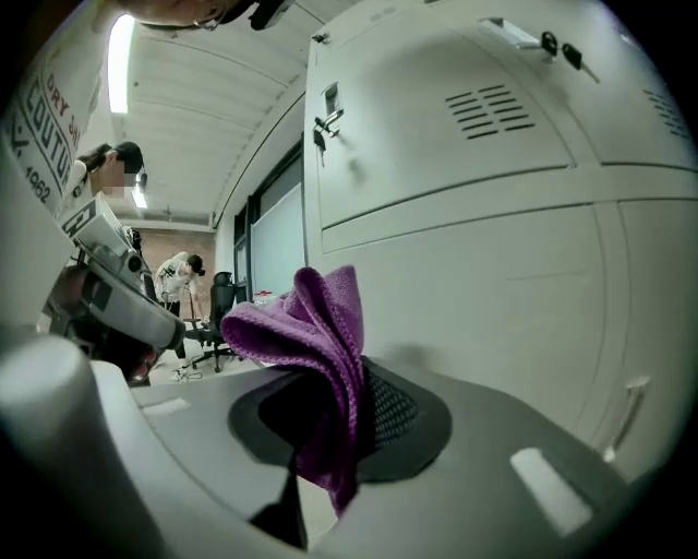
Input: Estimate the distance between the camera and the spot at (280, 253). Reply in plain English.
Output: Around 6 ft.
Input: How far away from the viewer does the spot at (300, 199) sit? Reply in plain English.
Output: Around 5 ft.
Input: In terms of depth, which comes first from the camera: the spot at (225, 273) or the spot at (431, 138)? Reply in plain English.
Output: The spot at (431, 138) sits closer.
